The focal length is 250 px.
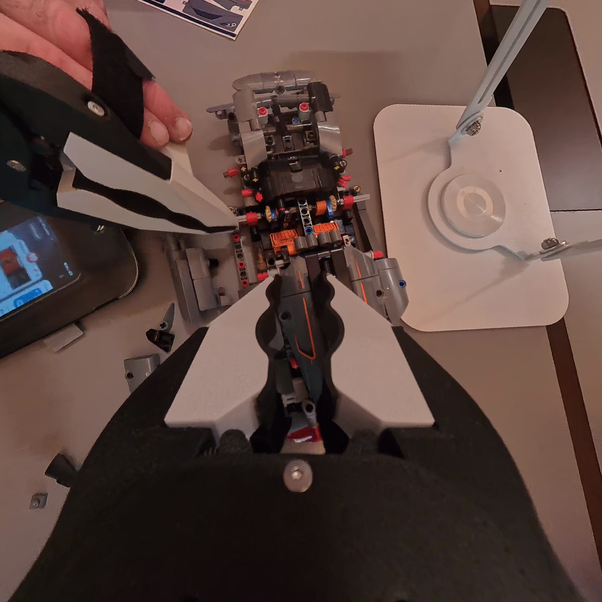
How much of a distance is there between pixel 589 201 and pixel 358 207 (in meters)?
0.249

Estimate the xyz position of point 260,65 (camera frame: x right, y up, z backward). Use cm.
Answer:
(-4.0, 23.5, -25.2)

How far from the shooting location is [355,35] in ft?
0.877

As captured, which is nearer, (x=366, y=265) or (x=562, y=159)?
(x=366, y=265)

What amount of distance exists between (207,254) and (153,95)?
108mm

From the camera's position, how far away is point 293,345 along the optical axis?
0.154m

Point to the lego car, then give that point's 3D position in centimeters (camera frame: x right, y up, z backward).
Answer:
(290, 182), at (-0.8, 8.7, -18.6)

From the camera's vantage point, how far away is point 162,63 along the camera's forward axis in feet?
0.796

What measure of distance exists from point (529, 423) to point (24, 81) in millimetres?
367

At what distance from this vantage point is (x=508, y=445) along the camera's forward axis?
0.693 ft

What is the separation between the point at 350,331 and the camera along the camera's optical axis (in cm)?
9.2

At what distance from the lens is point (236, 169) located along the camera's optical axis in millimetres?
214

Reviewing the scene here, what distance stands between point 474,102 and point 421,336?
198mm

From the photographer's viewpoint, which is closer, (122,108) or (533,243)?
(122,108)

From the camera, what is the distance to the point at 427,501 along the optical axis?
4.6cm

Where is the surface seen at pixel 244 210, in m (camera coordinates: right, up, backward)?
(-0.046, 0.074, -0.208)

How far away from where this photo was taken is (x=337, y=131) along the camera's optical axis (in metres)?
0.191

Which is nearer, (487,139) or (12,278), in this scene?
(12,278)
